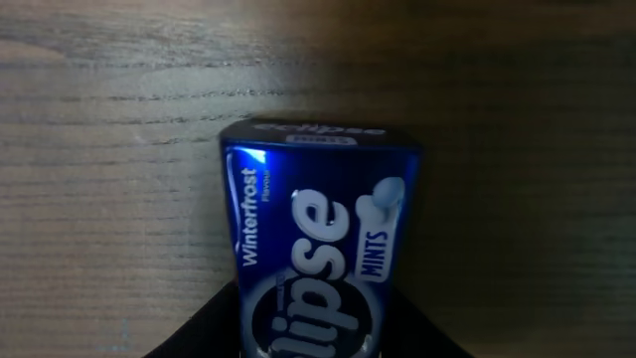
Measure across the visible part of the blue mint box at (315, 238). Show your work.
True size ≈ 3.3 cm
Opposite edges: (232, 238), (400, 238)
Size in the image = 400 - 232 = 168 px
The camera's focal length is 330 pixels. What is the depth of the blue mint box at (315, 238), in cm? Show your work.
Distance from the camera = focal length · true size / size in the image = 330 · 3.3 / 168 = 6.5 cm
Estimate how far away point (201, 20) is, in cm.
7.3
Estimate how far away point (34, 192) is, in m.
0.086
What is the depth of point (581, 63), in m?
0.077
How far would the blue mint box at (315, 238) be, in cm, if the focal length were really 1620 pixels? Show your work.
Distance from the camera = focal length · true size / size in the image = 1620 · 3.3 / 168 = 31.8 cm
